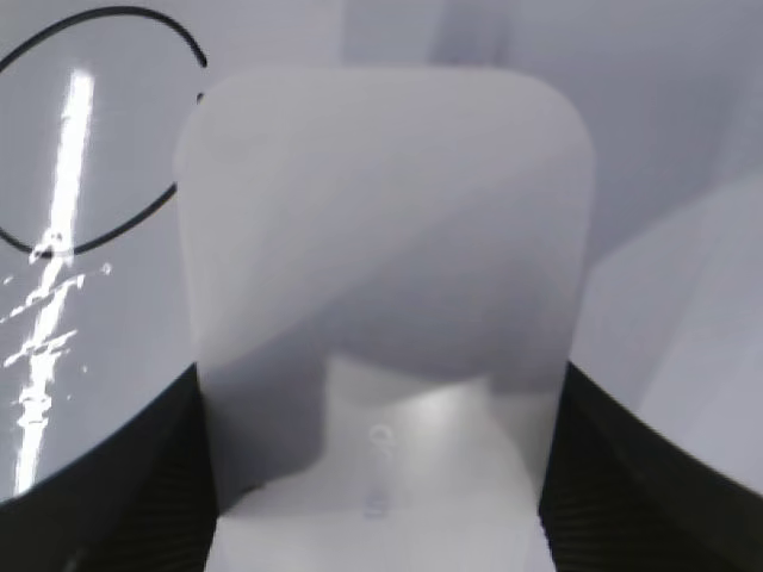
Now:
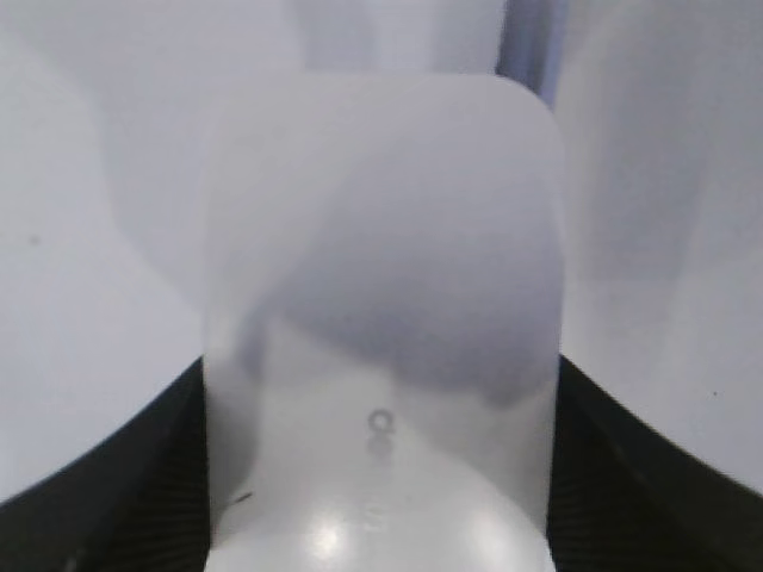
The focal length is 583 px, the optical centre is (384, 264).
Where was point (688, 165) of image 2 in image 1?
out of view
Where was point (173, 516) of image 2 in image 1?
on the gripper
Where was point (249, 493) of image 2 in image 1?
moved
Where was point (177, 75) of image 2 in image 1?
[605, 313]
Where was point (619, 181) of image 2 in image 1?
out of view
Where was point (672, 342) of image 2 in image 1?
out of view
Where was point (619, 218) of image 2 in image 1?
out of view
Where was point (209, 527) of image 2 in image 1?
on the gripper
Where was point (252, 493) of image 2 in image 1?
moved
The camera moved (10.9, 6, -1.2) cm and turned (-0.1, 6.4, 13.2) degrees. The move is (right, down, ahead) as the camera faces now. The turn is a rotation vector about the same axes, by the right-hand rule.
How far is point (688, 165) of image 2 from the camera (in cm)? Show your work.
In image 1: out of view, so can't triangulate
Depth: about 19.9 cm
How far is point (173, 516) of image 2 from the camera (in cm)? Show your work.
In image 1: it moves with the camera, so can't triangulate
Depth: about 8.4 cm
